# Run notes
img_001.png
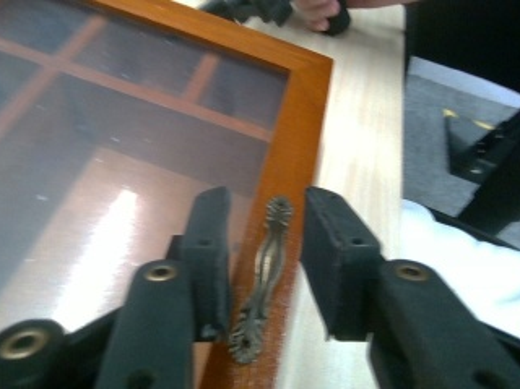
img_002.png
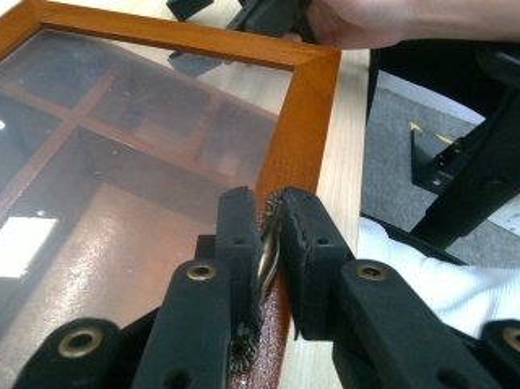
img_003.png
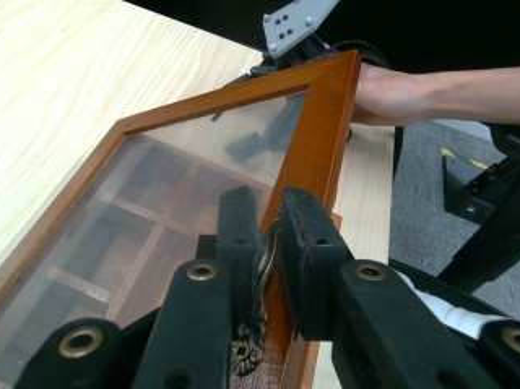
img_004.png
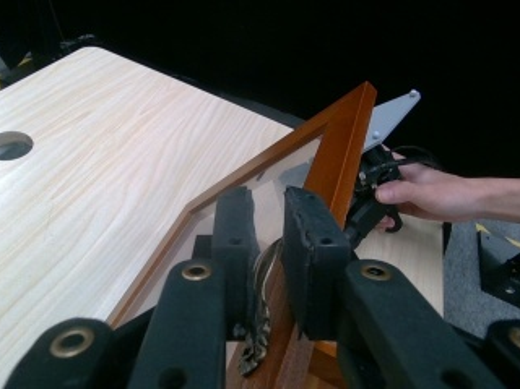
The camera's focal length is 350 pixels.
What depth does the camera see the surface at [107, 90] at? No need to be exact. About 49 centimeters
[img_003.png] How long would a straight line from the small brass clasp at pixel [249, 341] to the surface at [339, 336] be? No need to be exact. About 2 centimeters
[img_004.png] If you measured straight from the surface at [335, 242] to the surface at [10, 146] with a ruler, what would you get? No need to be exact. About 45 centimeters
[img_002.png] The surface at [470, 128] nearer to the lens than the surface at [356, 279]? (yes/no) No
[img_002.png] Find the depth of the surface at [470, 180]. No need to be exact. About 45 centimeters
